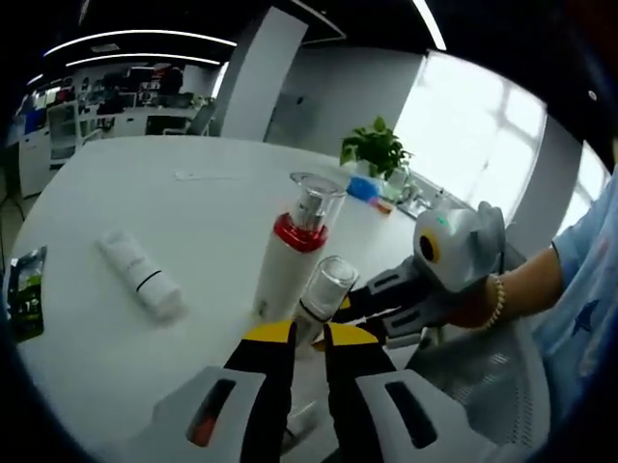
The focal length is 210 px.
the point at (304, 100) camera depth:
2.96 metres.
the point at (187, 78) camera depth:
3.03 metres.
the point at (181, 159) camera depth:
0.53 metres.
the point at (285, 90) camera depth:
3.13 metres.
